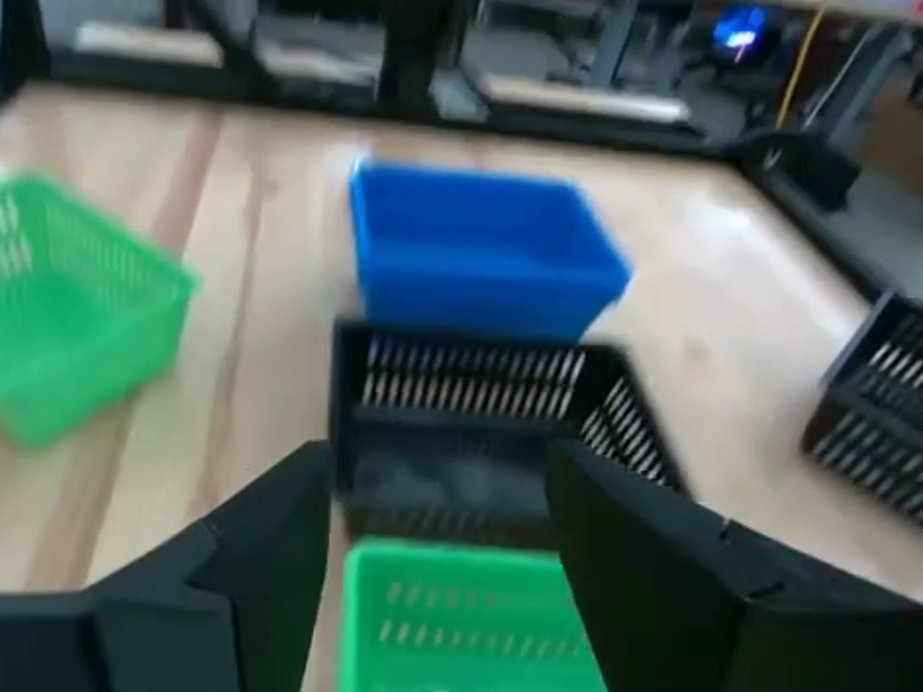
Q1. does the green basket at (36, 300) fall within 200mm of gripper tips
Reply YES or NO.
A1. NO

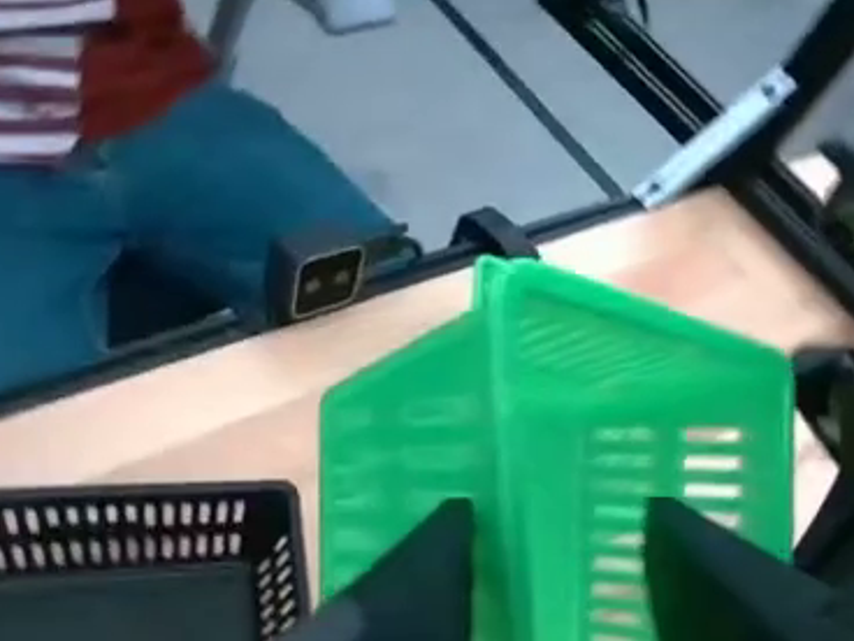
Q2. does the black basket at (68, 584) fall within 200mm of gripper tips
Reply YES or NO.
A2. NO

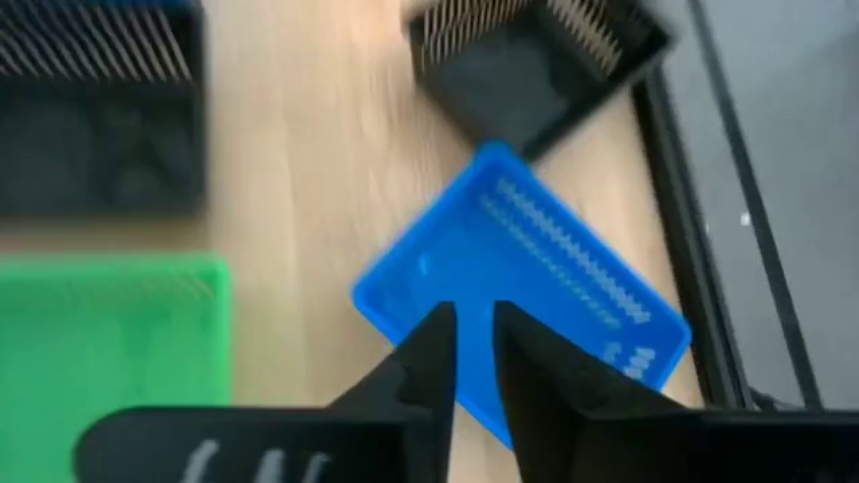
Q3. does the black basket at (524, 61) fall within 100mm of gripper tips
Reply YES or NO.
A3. NO

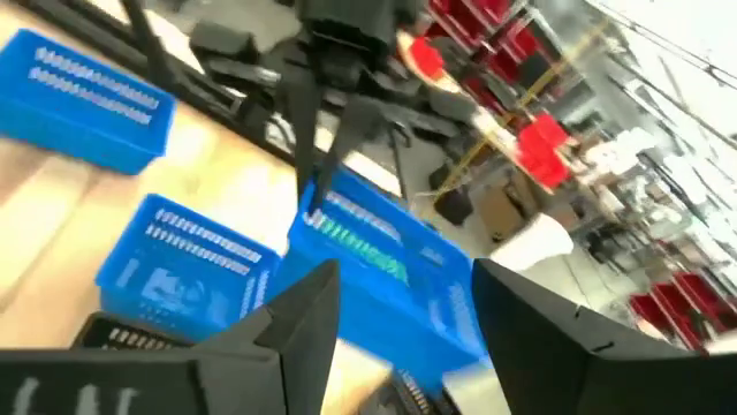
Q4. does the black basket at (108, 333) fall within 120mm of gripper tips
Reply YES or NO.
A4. NO

